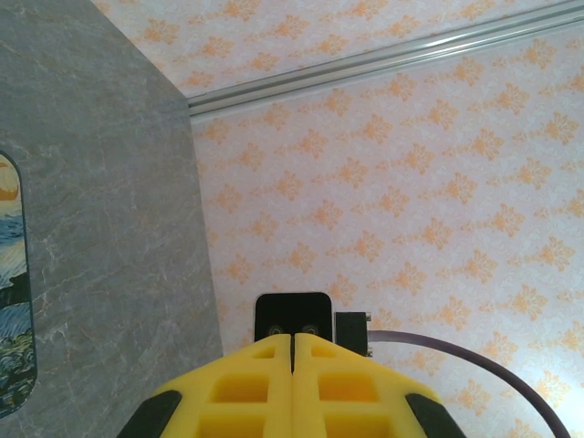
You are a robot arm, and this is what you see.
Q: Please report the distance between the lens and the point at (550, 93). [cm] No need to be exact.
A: Around 63cm.
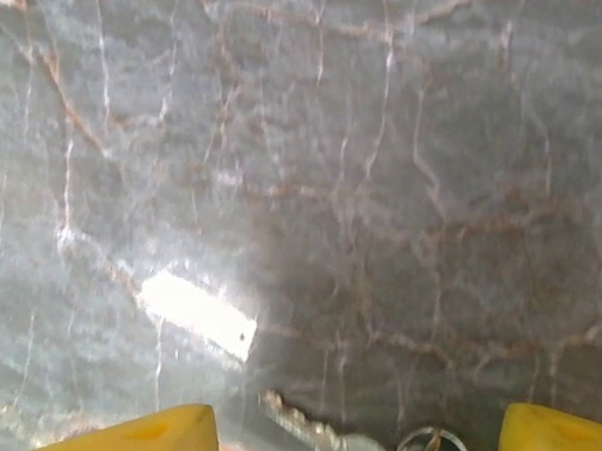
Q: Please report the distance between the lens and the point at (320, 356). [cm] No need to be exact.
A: Around 10cm.
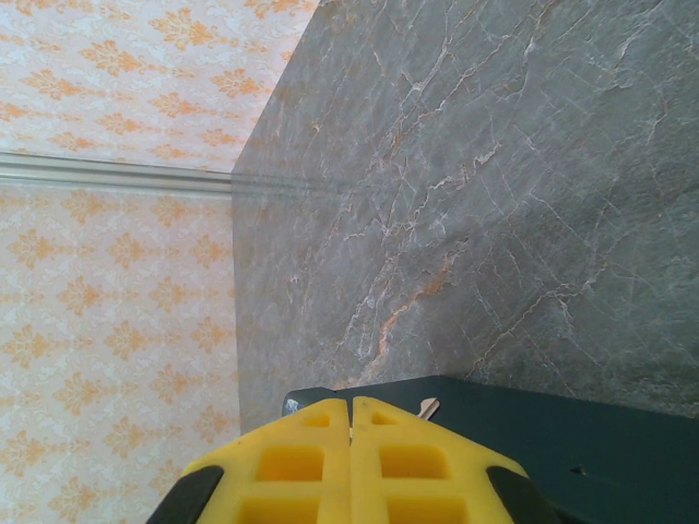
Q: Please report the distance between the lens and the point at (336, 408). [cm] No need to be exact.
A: Around 8cm.
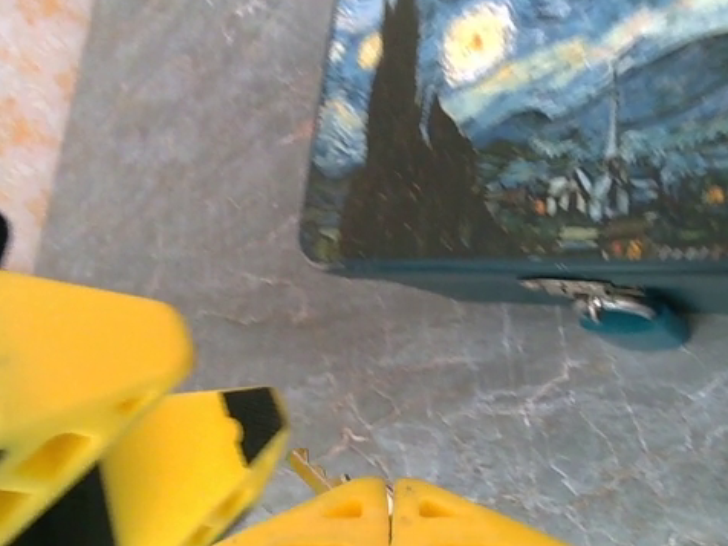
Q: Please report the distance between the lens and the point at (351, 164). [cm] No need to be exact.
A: Around 18cm.
